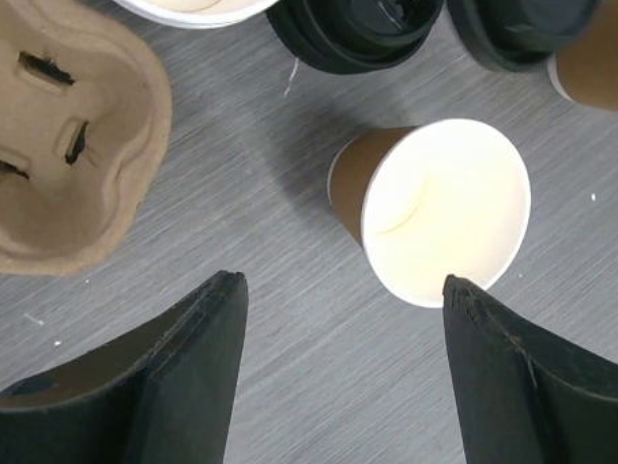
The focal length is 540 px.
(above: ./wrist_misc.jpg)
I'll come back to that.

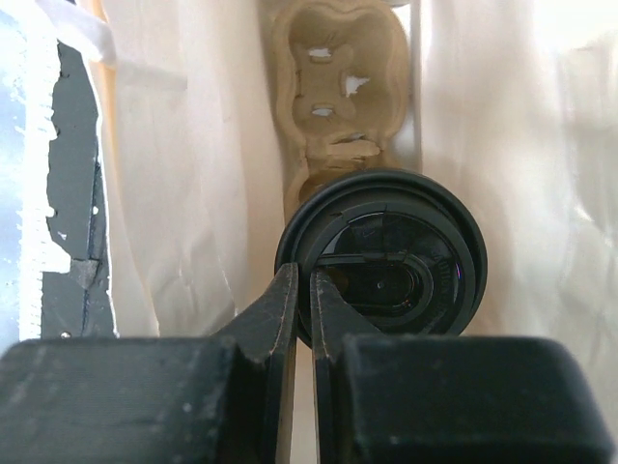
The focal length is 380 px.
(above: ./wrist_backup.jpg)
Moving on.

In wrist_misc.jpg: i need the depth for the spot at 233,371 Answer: 0.136 metres.
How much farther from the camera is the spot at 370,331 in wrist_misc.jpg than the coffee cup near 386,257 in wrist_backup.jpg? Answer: 0.206 metres.
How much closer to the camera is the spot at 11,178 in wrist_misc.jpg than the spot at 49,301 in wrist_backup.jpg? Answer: 0.154 metres.
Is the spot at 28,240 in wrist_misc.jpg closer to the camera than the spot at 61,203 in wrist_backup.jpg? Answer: Yes.
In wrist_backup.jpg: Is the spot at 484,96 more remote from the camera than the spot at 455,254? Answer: Yes.
